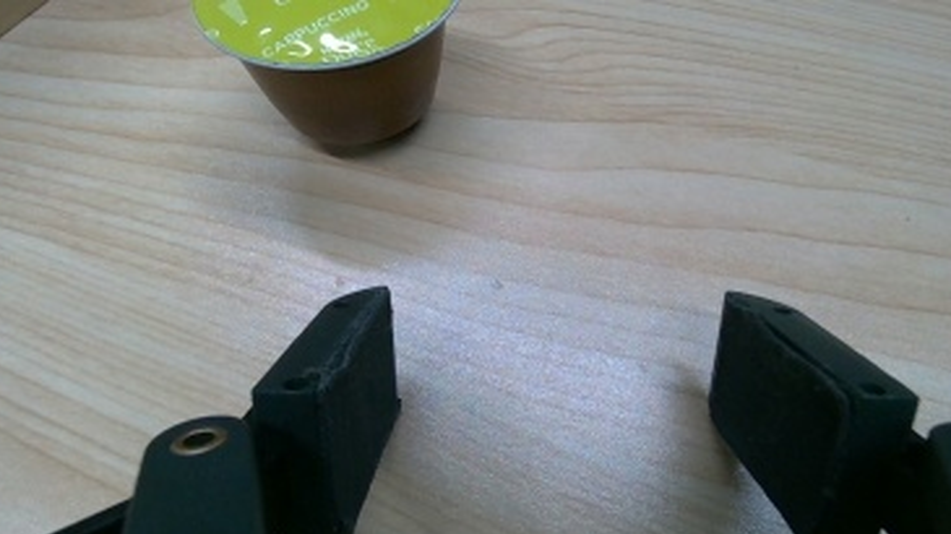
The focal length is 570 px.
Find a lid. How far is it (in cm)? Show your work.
Location: (282, 32)
Edges: (207, 35), (423, 35)
Size in pixels = 423 - 207 = 216 px
Physical size ≈ 4.1 cm
Distance = focal length · physical size / size in pixels = 570 · 4.1 / 216 = 10.8 cm
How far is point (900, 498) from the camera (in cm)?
6.2
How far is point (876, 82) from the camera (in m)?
0.152
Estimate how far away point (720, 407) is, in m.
0.101
